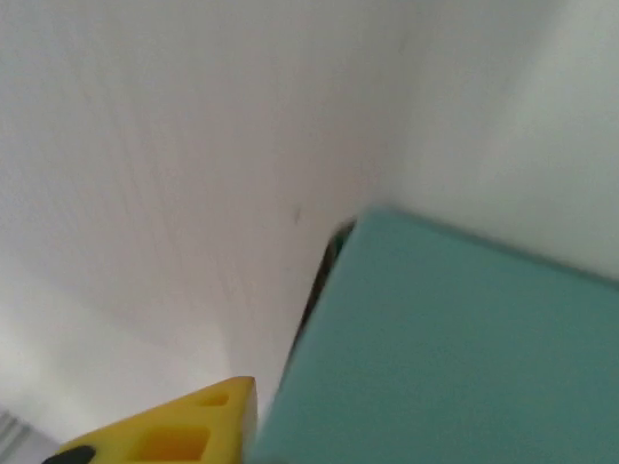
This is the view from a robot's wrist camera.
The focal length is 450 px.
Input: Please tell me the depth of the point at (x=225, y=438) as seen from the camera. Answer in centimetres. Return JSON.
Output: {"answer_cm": 6.5}
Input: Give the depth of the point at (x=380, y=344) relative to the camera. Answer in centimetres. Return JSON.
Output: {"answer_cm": 6.1}
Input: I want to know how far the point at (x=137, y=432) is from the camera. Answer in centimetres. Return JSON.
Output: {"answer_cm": 6.6}
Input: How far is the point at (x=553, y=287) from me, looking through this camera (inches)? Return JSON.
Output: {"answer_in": 2.6}
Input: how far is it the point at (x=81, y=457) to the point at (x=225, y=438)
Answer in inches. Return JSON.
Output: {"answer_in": 0.8}
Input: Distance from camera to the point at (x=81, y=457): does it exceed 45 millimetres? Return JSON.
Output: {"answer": true}
